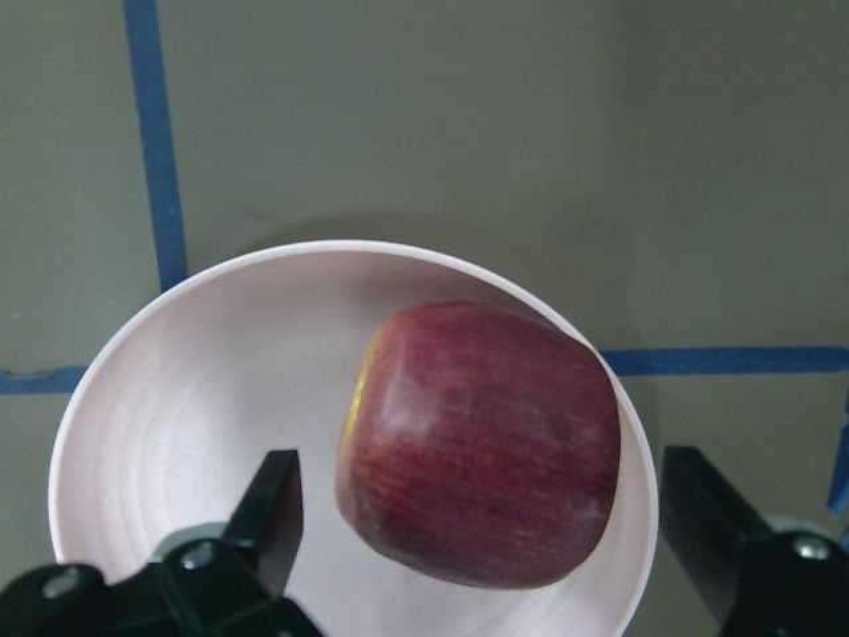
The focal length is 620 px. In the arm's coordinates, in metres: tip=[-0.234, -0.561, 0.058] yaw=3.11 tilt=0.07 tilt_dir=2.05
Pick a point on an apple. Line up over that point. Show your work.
Apple: pixel (479, 458)
Going straight down, the gripper lands at: (479, 466)
Gap right in the picture ≈ -0.001 m
Gap up in the picture ≈ 0.011 m
Picture right, in the arm's axes = (cos(yaw), sin(yaw)) = (cos(3.11), sin(3.11)) = (-1.000, 0.032)
Picture up, in the arm's axes = (-sin(yaw), cos(yaw)) = (-0.032, -1.000)
Move = gap right · picture right + gap up · picture up = -0.001 · (-1.000, 0.032) + 0.011 · (-0.032, -1.000) = (0.001, -0.011) m
Target = tip + move = (-0.234, -0.561) + (0.001, -0.011) = (-0.233, -0.572) m
Distance to move = √(0.001² + (-0.011)²) = 0.011 m
Already lined up (within 0.02 m)? 0.011 < 0.02, so yes
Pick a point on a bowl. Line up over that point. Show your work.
Bowl: pixel (236, 368)
Going straight down, the gripper lands at: (479, 466)
Gap right in the picture ≈ -0.077 m
Gap up in the picture ≈ 0.009 m
Picture right, in the arm's axes = (cos(yaw), sin(yaw)) = (cos(3.11), sin(3.11)) = (-1.000, 0.032)
Picture up, in the arm's axes = (-sin(yaw), cos(yaw)) = (-0.032, -1.000)
Move = gap right · picture right + gap up · picture up = -0.077 · (-1.000, 0.032) + 0.009 · (-0.032, -1.000) = (0.077, -0.011) m
Target = tip + move = (-0.234, -0.561) + (0.077, -0.011) = (-0.157, -0.572) m
Distance to move = √(0.077² + (-0.011)²) = 0.078 m
Already lined up (within 0.02 m)? 0.078 ≥ 0.02, so no
